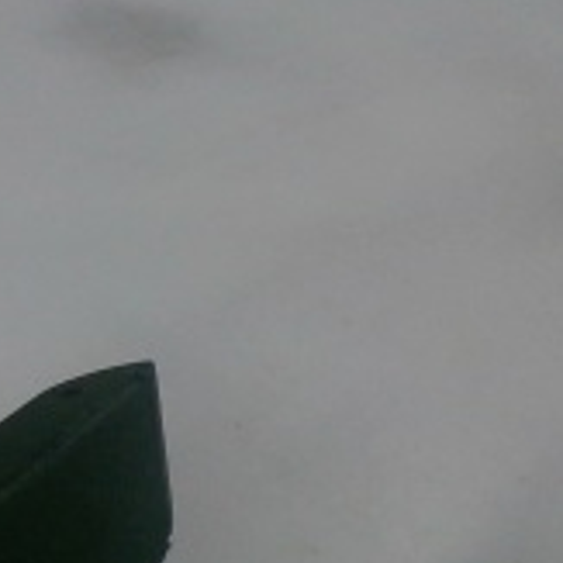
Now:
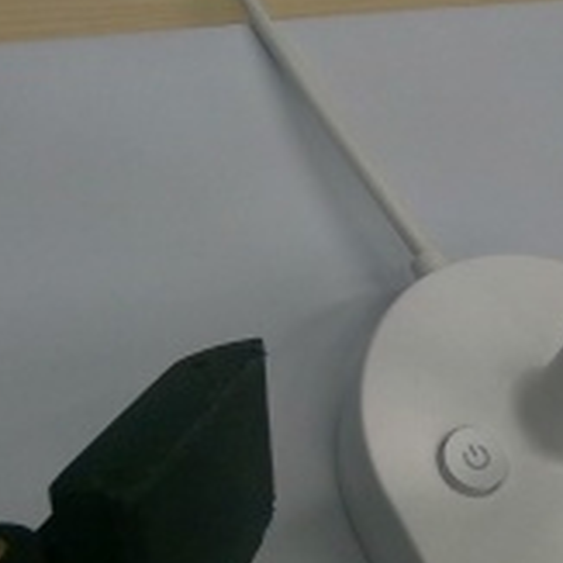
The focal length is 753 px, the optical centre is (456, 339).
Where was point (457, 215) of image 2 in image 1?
out of view
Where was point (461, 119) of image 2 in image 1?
out of view
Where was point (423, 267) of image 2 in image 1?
out of view
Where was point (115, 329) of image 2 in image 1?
out of view
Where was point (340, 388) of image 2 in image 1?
out of view
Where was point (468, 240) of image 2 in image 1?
out of view
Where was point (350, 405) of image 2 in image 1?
out of view
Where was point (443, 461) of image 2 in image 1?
out of view
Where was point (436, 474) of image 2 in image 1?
out of view
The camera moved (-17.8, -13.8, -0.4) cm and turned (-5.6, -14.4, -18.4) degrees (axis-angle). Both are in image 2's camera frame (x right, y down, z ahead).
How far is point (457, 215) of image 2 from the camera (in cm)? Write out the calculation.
In image 1: out of view, so can't triangulate
Depth ≈ 25.0 cm
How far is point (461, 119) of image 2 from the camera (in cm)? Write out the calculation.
In image 1: out of view, so can't triangulate
Depth ≈ 27.6 cm
